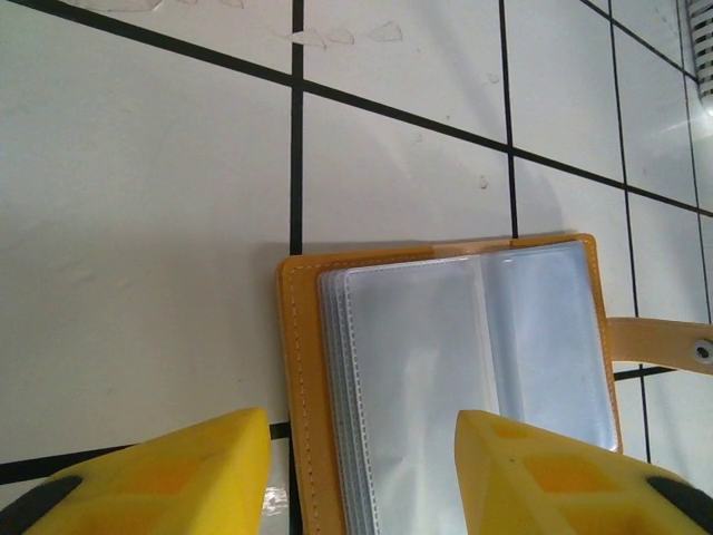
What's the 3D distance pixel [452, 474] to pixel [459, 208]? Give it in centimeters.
I'd say 9.1 centimeters.
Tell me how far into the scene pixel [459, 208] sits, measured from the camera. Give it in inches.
I'd say 6.5 inches.
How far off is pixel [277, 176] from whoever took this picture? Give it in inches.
About 4.9 inches from the camera.
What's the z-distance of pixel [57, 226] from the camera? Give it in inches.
3.7 inches or so.
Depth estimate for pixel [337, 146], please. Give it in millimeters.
I'd estimate 137 millimeters.
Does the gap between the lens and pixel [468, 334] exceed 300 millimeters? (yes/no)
No.
